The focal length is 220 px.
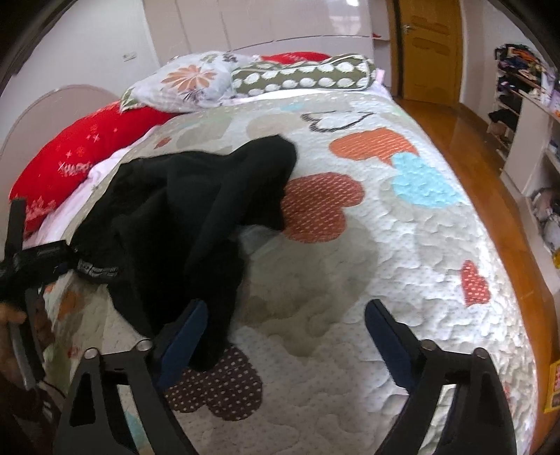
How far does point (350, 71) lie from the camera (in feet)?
1.347

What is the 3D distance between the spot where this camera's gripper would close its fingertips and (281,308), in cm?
1.9

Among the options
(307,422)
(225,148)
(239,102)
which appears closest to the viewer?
(307,422)

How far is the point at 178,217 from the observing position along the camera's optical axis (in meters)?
0.140

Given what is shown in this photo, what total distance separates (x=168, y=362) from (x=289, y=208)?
161 mm

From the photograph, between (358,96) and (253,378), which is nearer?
(253,378)

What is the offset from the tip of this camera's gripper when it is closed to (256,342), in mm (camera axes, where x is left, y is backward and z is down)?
(20, -3, 31)

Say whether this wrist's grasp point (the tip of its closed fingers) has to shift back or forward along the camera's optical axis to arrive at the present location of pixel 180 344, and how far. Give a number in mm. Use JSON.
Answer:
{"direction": "back", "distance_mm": 55}

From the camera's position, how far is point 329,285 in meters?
0.149

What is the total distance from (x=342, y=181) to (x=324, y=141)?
0.088 m

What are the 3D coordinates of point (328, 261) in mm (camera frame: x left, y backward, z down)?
(-32, -160, 15)

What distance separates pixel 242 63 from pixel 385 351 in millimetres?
946

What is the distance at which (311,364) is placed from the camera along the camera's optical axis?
0.383 feet

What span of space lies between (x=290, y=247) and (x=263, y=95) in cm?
54.4

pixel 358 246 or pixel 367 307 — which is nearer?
pixel 367 307

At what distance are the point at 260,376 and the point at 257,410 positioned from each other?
2.3 centimetres

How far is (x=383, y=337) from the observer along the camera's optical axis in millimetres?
82

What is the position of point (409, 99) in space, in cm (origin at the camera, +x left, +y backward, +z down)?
(-147.3, -182.7, -168.4)

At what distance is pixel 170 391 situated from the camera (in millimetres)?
111

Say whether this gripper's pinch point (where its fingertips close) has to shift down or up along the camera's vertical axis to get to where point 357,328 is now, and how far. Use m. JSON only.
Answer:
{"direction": "down", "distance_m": 0.020}

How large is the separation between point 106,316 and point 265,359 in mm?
179

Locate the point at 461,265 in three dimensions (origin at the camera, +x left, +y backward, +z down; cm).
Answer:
(-14.7, -13.5, 2.0)

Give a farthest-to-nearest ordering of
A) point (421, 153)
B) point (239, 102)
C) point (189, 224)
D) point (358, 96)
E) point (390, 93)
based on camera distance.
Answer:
1. point (390, 93)
2. point (239, 102)
3. point (358, 96)
4. point (421, 153)
5. point (189, 224)

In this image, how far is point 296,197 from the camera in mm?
203

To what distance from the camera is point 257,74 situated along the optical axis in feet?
1.550

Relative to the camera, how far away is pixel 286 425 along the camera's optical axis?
3.58 inches

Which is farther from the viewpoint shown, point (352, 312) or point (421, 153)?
point (421, 153)
